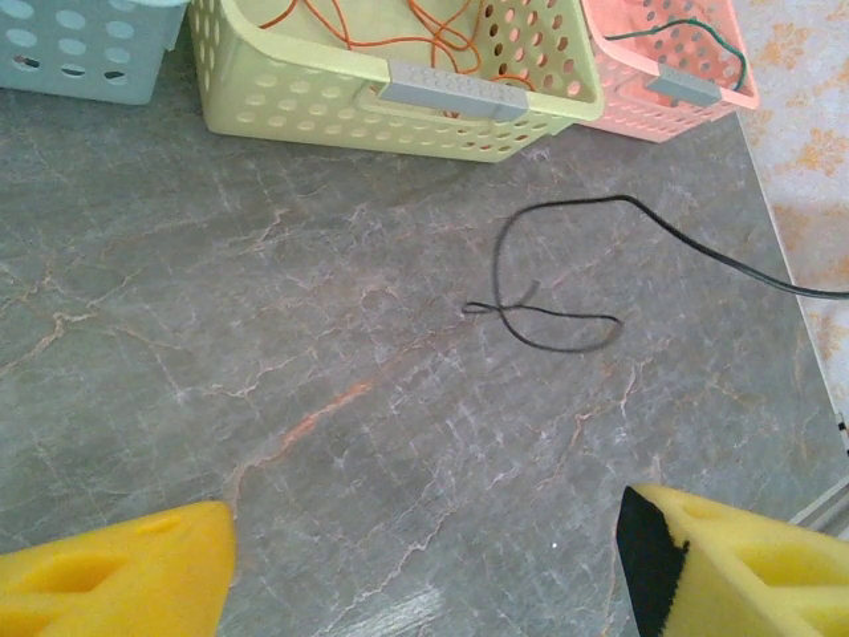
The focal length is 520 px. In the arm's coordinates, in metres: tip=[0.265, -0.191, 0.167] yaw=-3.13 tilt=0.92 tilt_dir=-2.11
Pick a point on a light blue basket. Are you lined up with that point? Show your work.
Light blue basket: pixel (93, 49)
Where the gripper would land if it went straight down: (220, 494)
Gap right in the image ≈ -0.071 m
Gap up in the image ≈ 0.160 m
Image right, in the arm's axes = (cos(yaw), sin(yaw)) = (cos(-3.13), sin(-3.13)) = (-1.000, -0.012)
Image up, in the arm's axes = (-sin(yaw), cos(yaw)) = (0.012, -1.000)
Move = gap right × image right + gap up × image up = -0.071 × (-1.000, -0.012) + 0.160 × (0.012, -1.000) = (0.073, -0.159) m
Goal = tip + move = (0.265, -0.191) + (0.073, -0.159) = (0.338, -0.350) m
Length of the move = √(0.073² + (-0.159)²) = 0.175 m
Lined up (within 0.02 m)? 0.175 ≥ 0.02, so no
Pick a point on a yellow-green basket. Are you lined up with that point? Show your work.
Yellow-green basket: pixel (287, 82)
Where the gripper would land if it went straight down: (220, 494)
Gap right in the image ≈ -0.003 m
Gap up in the image ≈ 0.164 m
Image right, in the arm's axes = (cos(yaw), sin(yaw)) = (cos(-3.13), sin(-3.13)) = (-1.000, -0.012)
Image up, in the arm's axes = (-sin(yaw), cos(yaw)) = (0.012, -1.000)
Move = gap right × image right + gap up × image up = -0.003 × (-1.000, -0.012) + 0.164 × (0.012, -1.000) = (0.005, -0.164) m
Goal = tip + move = (0.265, -0.191) + (0.005, -0.164) = (0.270, -0.355) m
Length of the move = √(0.005² + (-0.164)²) = 0.164 m
Lined up (within 0.02 m)? 0.164 ≥ 0.02, so no
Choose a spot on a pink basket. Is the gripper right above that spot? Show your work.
Pink basket: pixel (667, 80)
Where the gripper would land if it went straight down: (220, 494)
Gap right in the image ≈ 0.235 m
Gap up in the image ≈ 0.252 m
Image right, in the arm's axes = (cos(yaw), sin(yaw)) = (cos(-3.13), sin(-3.13)) = (-1.000, -0.012)
Image up, in the arm's axes = (-sin(yaw), cos(yaw)) = (0.012, -1.000)
Move = gap right × image right + gap up × image up = 0.235 × (-1.000, -0.012) + 0.252 × (0.012, -1.000) = (-0.232, -0.255) m
Goal = tip + move = (0.265, -0.191) + (-0.232, -0.255) = (0.033, -0.446) m
Length of the move = √((-0.232)² + (-0.255)²) = 0.345 m
Lined up (within 0.02 m)? 0.345 ≥ 0.02, so no
